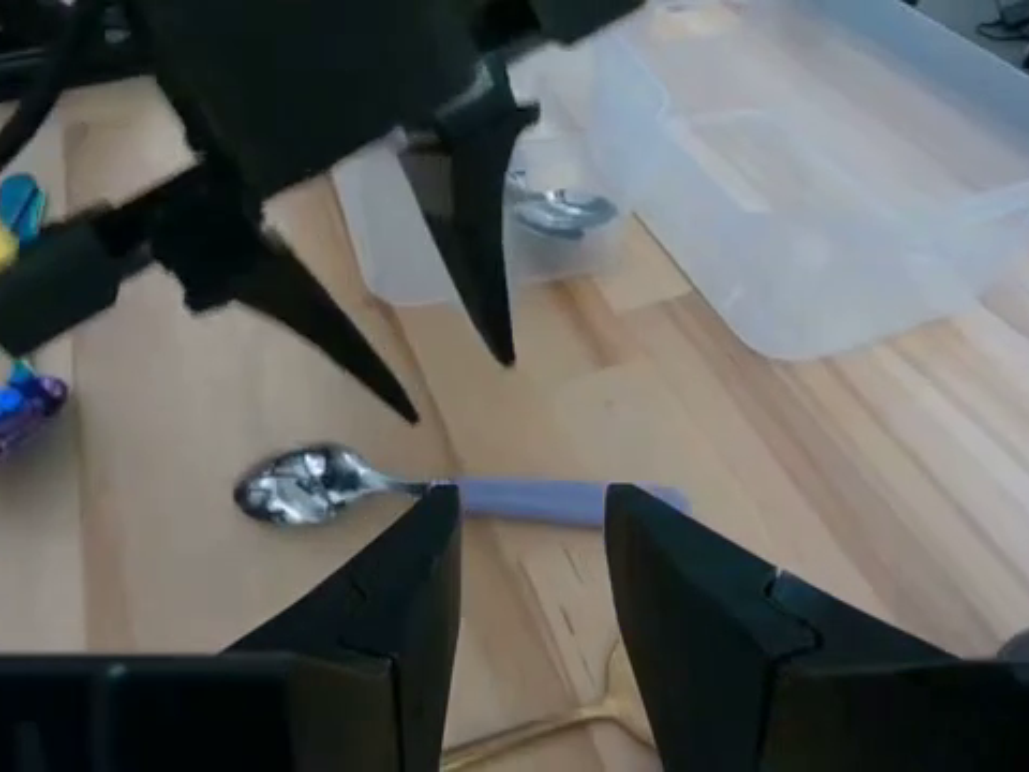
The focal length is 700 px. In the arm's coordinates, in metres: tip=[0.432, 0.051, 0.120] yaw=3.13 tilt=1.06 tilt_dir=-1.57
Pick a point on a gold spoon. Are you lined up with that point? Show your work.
Gold spoon: at (618, 708)
Going straight down, the gripper lands at: (522, 731)
Error right in the picture ≈ 0.029 m
Error up in the picture ≈ 0.004 m
Picture right, in the arm's axes = (cos(yaw), sin(yaw)) = (cos(3.13), sin(3.13)) = (-1.000, 0.012)
Picture up, in the arm's axes = (-sin(yaw), cos(yaw)) = (-0.012, -1.000)
Move = error right × picture right + error up × picture up = 0.029 × (-1.000, 0.012) + 0.004 × (-0.012, -1.000) = (-0.029, -0.004) m
Target = tip + move = (0.432, 0.051) + (-0.029, -0.004) = (0.403, 0.047) m
Distance to move = √((-0.029)² + (-0.004)²) = 0.029 m
Lined up (within 0.02 m)? 0.029 ≥ 0.02, so no
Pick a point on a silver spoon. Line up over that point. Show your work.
Silver spoon: at (299, 490)
Going straight down, the gripper lands at: (522, 731)
Error right in the picture ≈ -0.080 m
Error up in the picture ≈ 0.081 m
Picture right, in the arm's axes = (cos(yaw), sin(yaw)) = (cos(3.13), sin(3.13)) = (-1.000, 0.012)
Picture up, in the arm's axes = (-sin(yaw), cos(yaw)) = (-0.012, -1.000)
Move = error right × picture right + error up × picture up = -0.080 × (-1.000, 0.012) + 0.081 × (-0.012, -1.000) = (0.079, -0.082) m
Target = tip + move = (0.432, 0.051) + (0.079, -0.082) = (0.511, -0.031) m
Distance to move = √(0.079² + (-0.082)²) = 0.114 m
Already lined up (within 0.02 m)? 0.114 ≥ 0.02, so no
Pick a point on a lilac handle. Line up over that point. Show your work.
Lilac handle: at (564, 502)
Going straight down, the gripper lands at: (522, 731)
Error right in the picture ≈ 0.018 m
Error up in the picture ≈ 0.075 m
Picture right, in the arm's axes = (cos(yaw), sin(yaw)) = (cos(3.13), sin(3.13)) = (-1.000, 0.012)
Picture up, in the arm's axes = (-sin(yaw), cos(yaw)) = (-0.012, -1.000)
Move = error right × picture right + error up × picture up = 0.018 × (-1.000, 0.012) + 0.075 × (-0.012, -1.000) = (-0.019, -0.075) m
Target = tip + move = (0.432, 0.051) + (-0.019, -0.075) = (0.413, -0.024) m
Distance to move = √((-0.019)² + (-0.075)²) = 0.077 m
Already lined up (within 0.02 m)? 0.077 ≥ 0.02, so no
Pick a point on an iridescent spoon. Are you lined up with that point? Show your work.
Iridescent spoon: at (3, 419)
Going straight down, the gripper lands at: (522, 731)
Error right in the picture ≈ -0.190 m
Error up in the picture ≈ 0.100 m
Picture right, in the arm's axes = (cos(yaw), sin(yaw)) = (cos(3.13), sin(3.13)) = (-1.000, 0.012)
Picture up, in the arm's axes = (-sin(yaw), cos(yaw)) = (-0.012, -1.000)
Move = error right × picture right + error up × picture up = -0.190 × (-1.000, 0.012) + 0.100 × (-0.012, -1.000) = (0.189, -0.102) m
Target = tip + move = (0.432, 0.051) + (0.189, -0.102) = (0.621, -0.051) m
Distance to move = √(0.189² + (-0.102)²) = 0.215 m
Lined up (within 0.02 m)? 0.215 ≥ 0.02, so no
